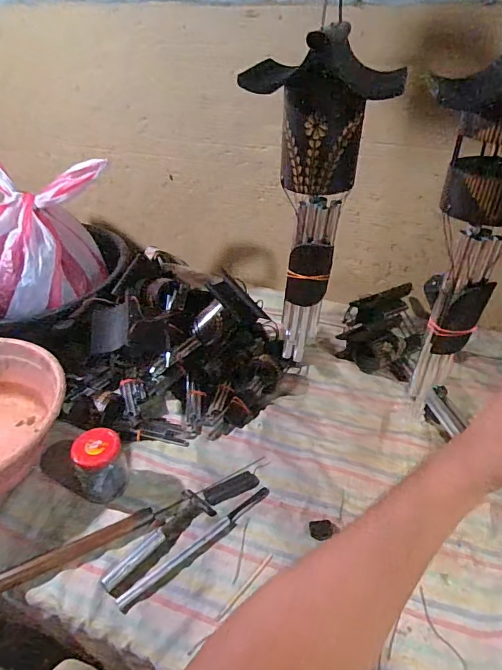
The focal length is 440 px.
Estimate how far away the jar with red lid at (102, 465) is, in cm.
63.7
